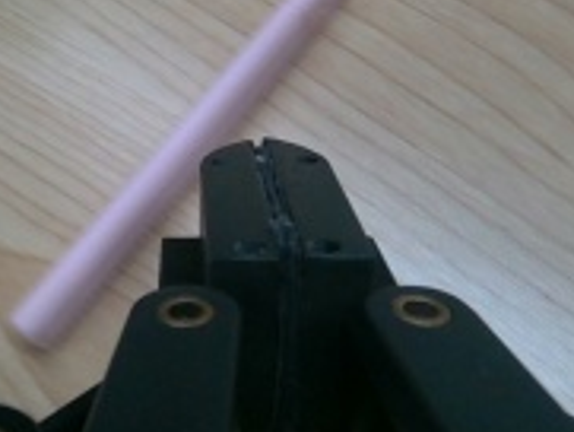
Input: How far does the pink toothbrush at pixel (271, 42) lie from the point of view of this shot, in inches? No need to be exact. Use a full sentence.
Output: The distance between the lens and the pink toothbrush at pixel (271, 42) is 6 in.
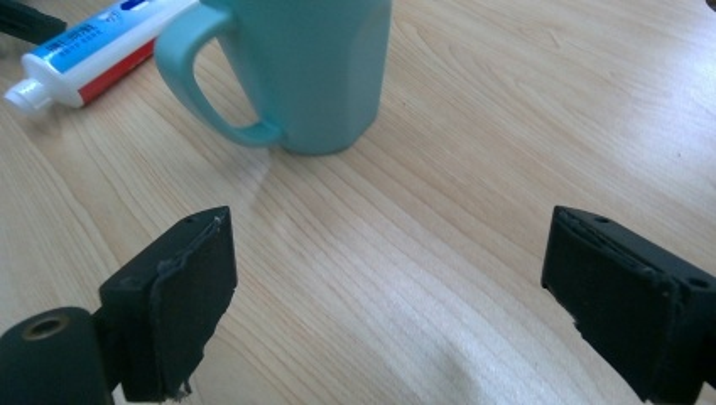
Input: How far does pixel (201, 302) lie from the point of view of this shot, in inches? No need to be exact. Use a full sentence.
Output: The distance between the lens and pixel (201, 302) is 3 in.
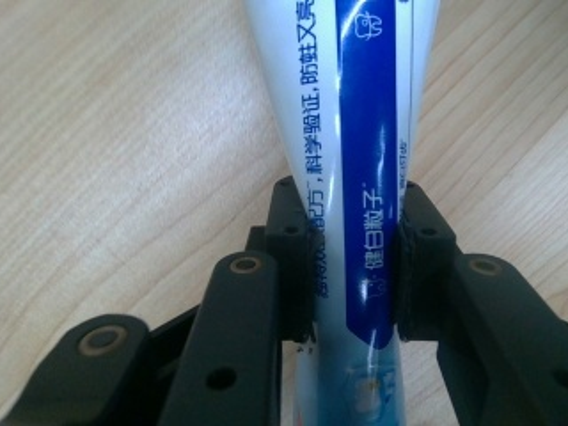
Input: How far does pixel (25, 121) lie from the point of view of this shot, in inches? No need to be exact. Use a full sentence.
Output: The distance between the lens and pixel (25, 121) is 5 in.
